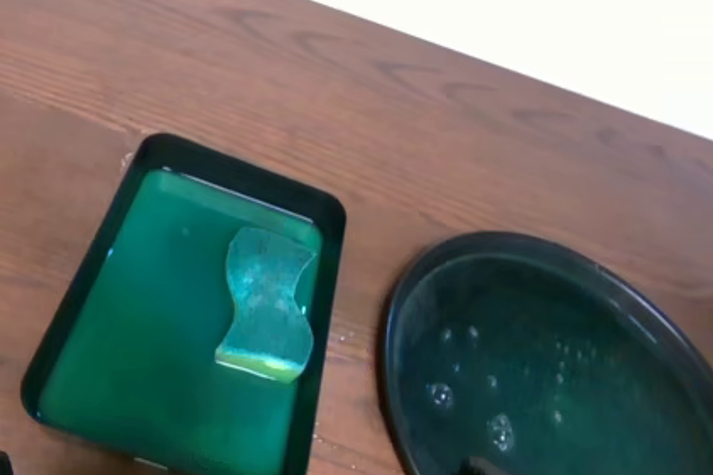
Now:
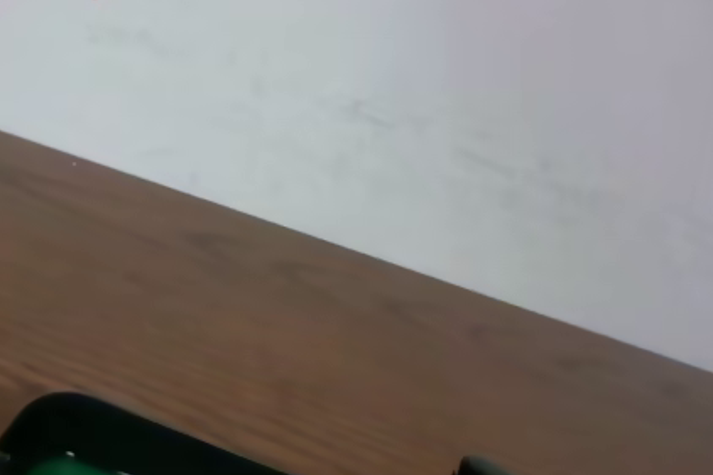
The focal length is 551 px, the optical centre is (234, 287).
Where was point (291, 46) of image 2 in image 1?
out of view
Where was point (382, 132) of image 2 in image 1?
out of view
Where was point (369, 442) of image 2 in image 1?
[344, 164]
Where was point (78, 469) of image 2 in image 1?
[170, 177]
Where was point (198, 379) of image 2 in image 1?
[234, 125]
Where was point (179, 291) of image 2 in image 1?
[219, 62]
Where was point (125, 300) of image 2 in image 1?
[182, 70]
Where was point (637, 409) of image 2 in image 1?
[559, 147]
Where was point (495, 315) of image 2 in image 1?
[469, 72]
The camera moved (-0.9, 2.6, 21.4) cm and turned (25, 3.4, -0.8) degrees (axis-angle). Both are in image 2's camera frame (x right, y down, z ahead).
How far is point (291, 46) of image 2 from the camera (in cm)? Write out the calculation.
Same point in image 1: out of view, so can't triangulate
Estimated depth ~ 51.6 cm
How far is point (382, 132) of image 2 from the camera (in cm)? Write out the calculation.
Same point in image 1: out of view, so can't triangulate
Estimated depth ~ 55.0 cm
